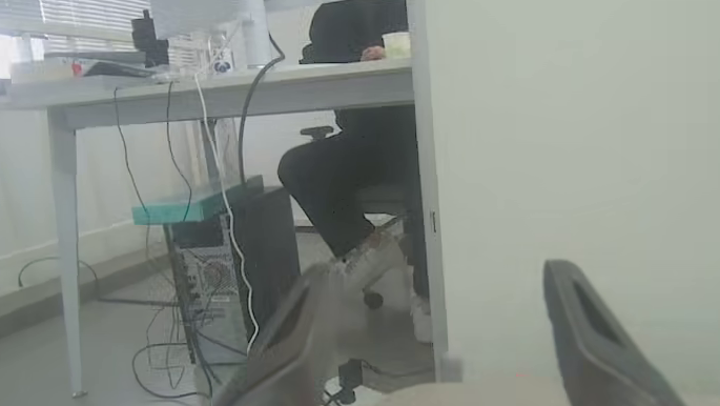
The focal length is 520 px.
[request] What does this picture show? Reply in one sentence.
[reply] Seen between two dark gripper fingers, a person in dark clothes sits at a white desk with a computer tower and loose cables beneath it, partly hidden by a pale panel on the right.
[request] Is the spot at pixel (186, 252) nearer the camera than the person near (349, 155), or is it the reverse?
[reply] the spot at pixel (186, 252)
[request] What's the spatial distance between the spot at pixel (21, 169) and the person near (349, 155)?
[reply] 4.8 feet
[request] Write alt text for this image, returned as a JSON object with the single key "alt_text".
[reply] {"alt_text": "Low view from a gripper of a person seated at a desk, with a computer tower and tangled cables underneath"}
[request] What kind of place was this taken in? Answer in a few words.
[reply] An indoor office or workspace
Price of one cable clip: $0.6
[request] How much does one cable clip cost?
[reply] One cable clip costs $0.6.
